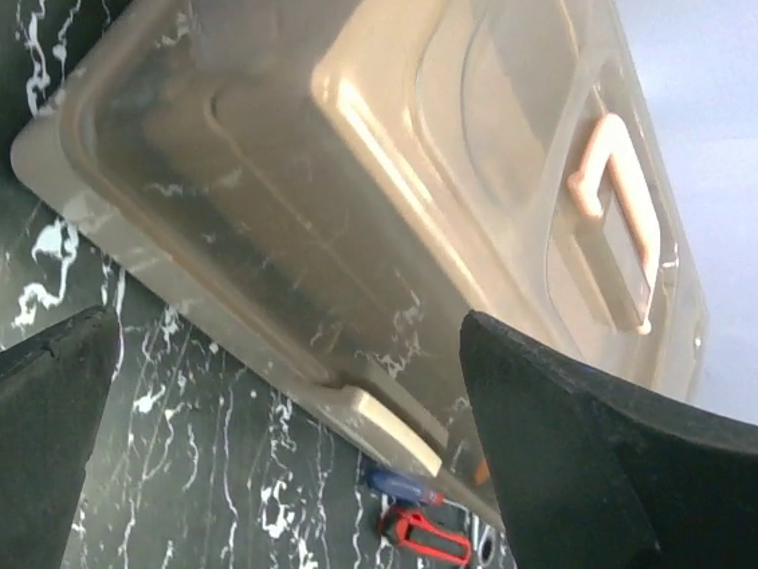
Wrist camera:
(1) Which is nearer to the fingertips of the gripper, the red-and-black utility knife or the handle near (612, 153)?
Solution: handle
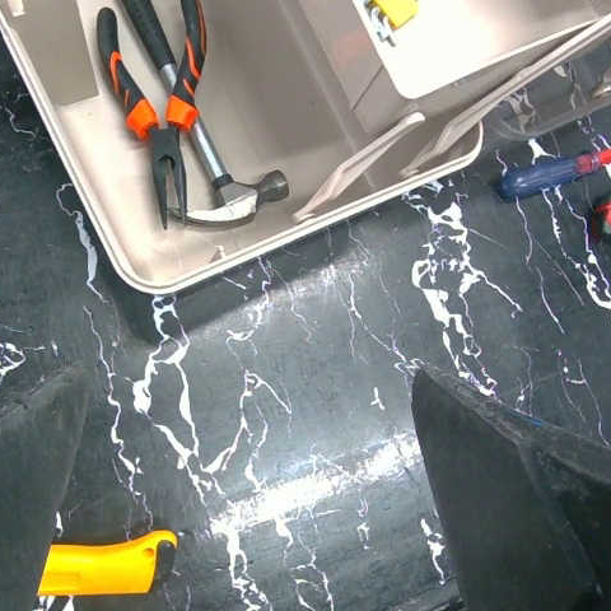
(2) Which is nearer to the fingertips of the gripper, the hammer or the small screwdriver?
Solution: hammer
